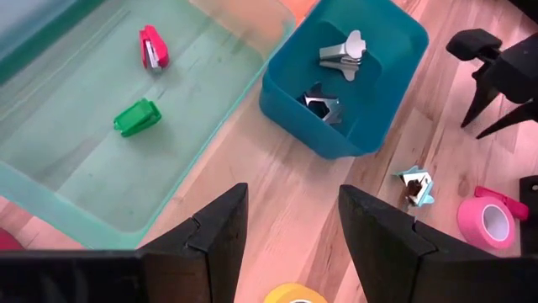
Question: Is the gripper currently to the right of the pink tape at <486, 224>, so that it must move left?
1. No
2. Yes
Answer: 1. No

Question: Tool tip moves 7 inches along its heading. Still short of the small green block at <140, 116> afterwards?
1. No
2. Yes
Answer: 1. No

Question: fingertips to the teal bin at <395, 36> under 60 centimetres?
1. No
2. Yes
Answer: 2. Yes

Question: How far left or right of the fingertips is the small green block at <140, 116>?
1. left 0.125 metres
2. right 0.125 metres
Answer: 1. left 0.125 metres

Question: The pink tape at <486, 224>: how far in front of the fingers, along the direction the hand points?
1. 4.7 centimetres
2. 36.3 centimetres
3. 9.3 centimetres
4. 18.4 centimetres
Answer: 4. 18.4 centimetres

